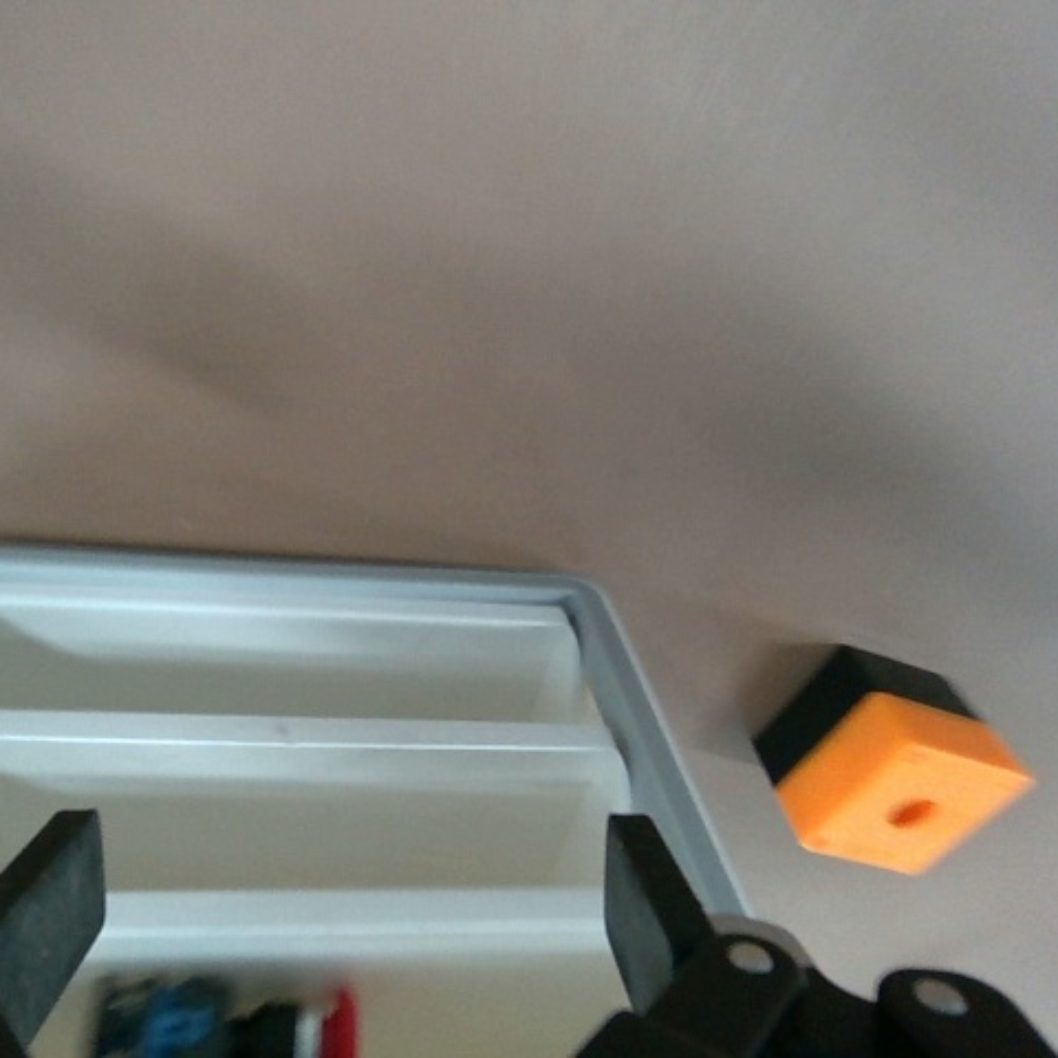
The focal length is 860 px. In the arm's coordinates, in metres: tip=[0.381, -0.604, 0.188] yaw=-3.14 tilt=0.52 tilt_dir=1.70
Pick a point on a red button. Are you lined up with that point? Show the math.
Red button: at (338, 1026)
Spot straight below the gripper: (338, 413)
Gap right in the image ≈ -0.010 m
Gap up in the image ≈ -0.125 m
Image right, in the arm's axes = (cos(yaw), sin(yaw)) = (cos(-3.14), sin(-3.14)) = (-1.000, -0.002)
Image up, in the arm's axes = (-sin(yaw), cos(yaw)) = (0.002, -1.000)
Move = gap right · image right + gap up · image up = -0.010 · (-1.000, -0.002) + (-0.125) · (0.002, -1.000) = (0.010, 0.125) m
New position = tip + move = (0.381, -0.604) + (0.010, 0.125) = (0.391, -0.479) m
Distance to move = √(0.010² + 0.125²) = 0.125 m
Lined up (within 0.02 m)? 0.125 ≥ 0.02, so no
